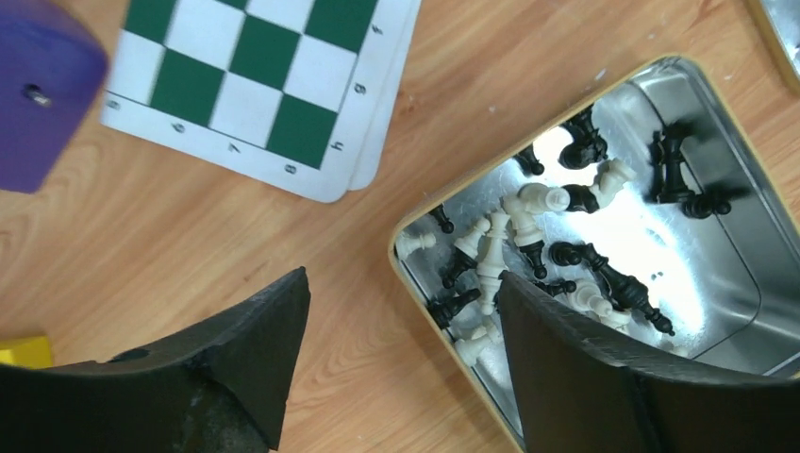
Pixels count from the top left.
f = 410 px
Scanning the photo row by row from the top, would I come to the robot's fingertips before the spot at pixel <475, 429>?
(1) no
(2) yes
(2) yes
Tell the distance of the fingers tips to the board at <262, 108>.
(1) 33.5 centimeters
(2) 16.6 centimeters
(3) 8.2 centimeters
(2) 16.6 centimeters
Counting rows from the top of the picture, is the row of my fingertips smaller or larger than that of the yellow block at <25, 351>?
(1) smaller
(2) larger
(1) smaller
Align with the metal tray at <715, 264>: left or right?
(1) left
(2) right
(2) right
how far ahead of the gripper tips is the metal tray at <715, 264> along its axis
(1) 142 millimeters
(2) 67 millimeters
(2) 67 millimeters
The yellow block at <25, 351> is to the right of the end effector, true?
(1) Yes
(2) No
(2) No
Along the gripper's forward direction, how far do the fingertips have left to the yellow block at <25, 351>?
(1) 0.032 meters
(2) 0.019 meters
(2) 0.019 meters
